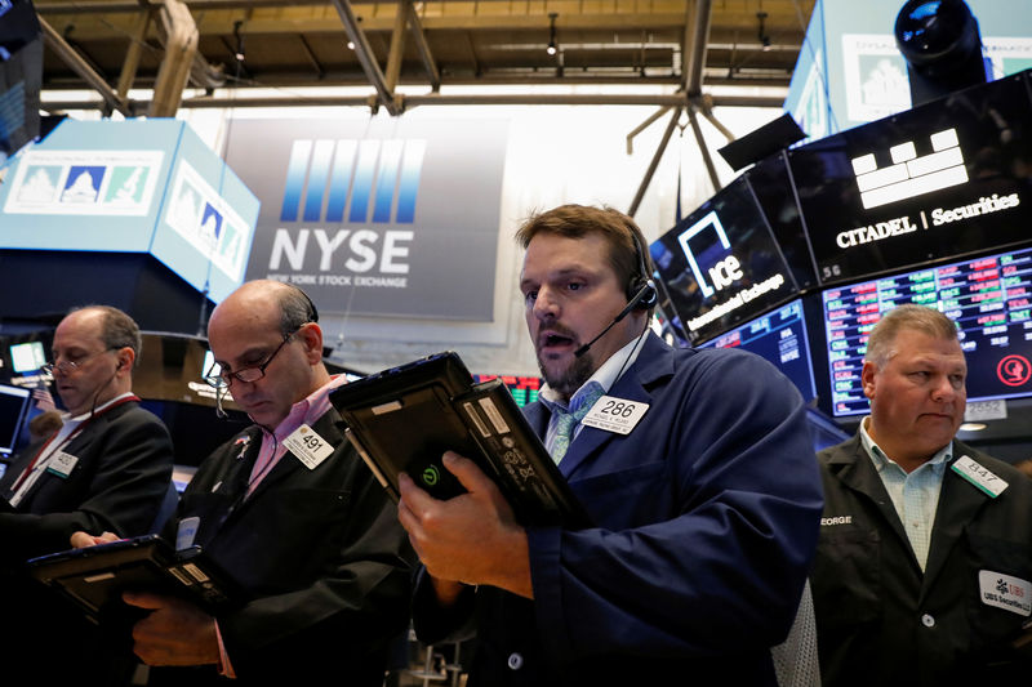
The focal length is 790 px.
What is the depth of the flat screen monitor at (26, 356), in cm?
591.0
